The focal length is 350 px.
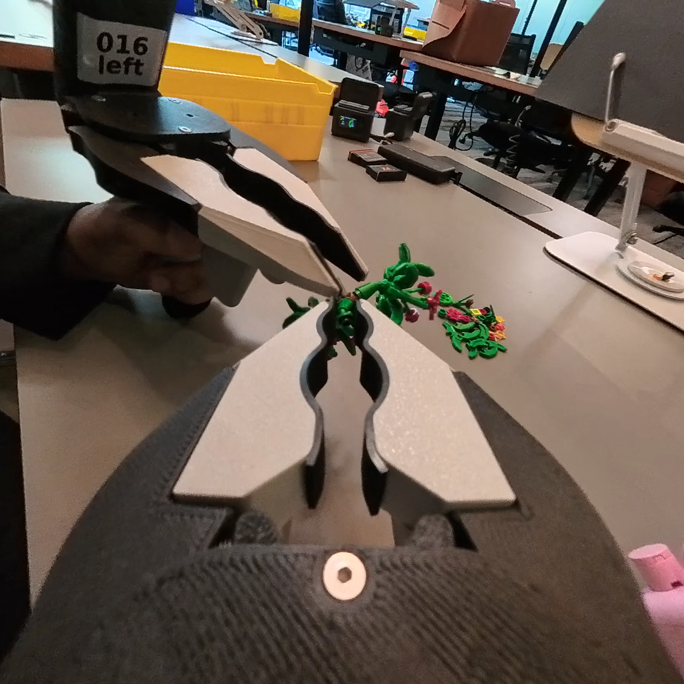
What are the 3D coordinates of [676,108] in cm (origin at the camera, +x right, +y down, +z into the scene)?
(32.1, -22.3, 32.4)

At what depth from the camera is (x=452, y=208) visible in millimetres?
499

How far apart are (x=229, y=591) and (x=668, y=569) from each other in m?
0.194

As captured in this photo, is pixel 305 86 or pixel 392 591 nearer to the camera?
pixel 392 591

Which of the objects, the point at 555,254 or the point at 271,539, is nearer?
the point at 271,539

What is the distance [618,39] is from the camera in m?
0.372

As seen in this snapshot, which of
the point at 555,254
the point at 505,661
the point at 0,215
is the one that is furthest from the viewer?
the point at 555,254

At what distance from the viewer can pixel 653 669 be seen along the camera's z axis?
45 millimetres

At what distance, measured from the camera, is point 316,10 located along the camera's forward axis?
3.871 meters

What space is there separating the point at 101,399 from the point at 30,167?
346mm

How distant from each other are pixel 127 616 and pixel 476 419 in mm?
69

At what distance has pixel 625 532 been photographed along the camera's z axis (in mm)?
190

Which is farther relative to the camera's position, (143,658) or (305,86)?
(305,86)

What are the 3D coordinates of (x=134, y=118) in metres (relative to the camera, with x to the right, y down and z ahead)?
(-0.097, -0.105, 0.165)

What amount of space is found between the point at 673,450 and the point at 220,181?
326mm

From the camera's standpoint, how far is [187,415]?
0.081 meters

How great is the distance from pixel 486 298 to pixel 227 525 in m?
0.329

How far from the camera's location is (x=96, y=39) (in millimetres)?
156

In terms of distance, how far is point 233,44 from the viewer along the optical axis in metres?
0.995

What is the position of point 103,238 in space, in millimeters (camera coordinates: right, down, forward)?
(-136, -59, 203)

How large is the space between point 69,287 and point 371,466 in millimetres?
245

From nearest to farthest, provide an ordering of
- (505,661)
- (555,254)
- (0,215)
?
(505,661)
(0,215)
(555,254)

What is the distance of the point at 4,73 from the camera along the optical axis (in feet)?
1.759
